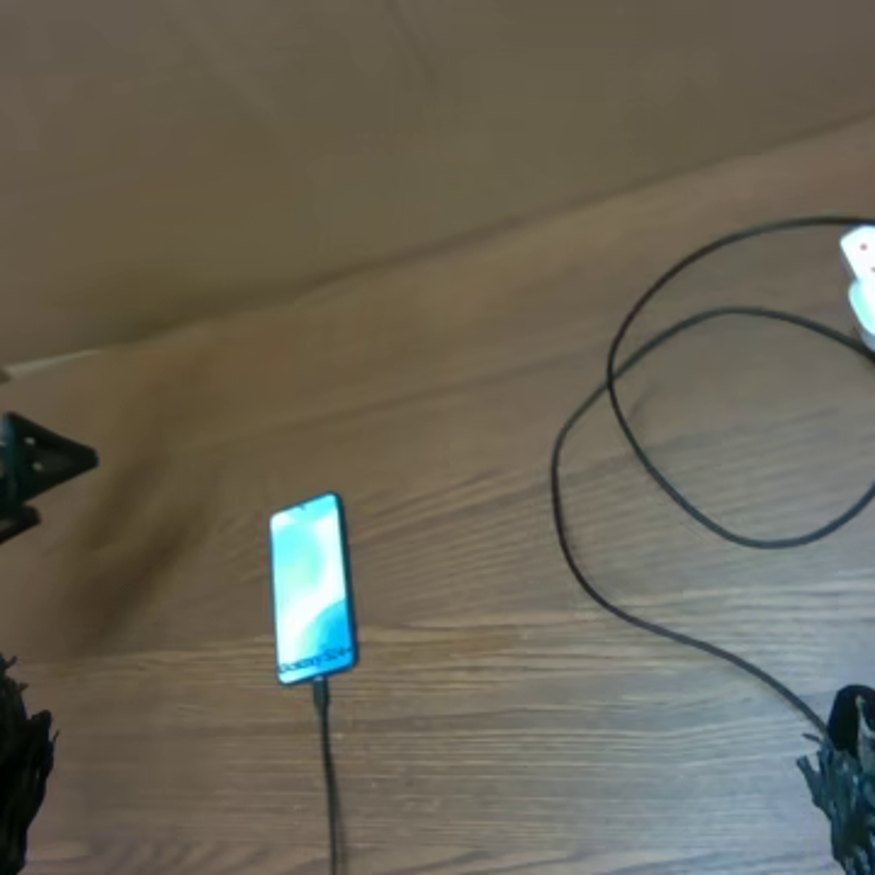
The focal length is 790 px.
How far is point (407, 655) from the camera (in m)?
0.628
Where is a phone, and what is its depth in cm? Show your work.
Position in the image: (312, 574)
Edges: (306, 503), (318, 677)
Size in the image = √((318 − 306)² + (677 − 503)²) = 174 px
True size ≈ 15.8 cm
Distance = focal length × true size ÷ size in the image = 790 × 15.8 ÷ 174 = 71.7 cm
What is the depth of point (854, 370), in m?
0.565
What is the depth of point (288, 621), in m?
0.687
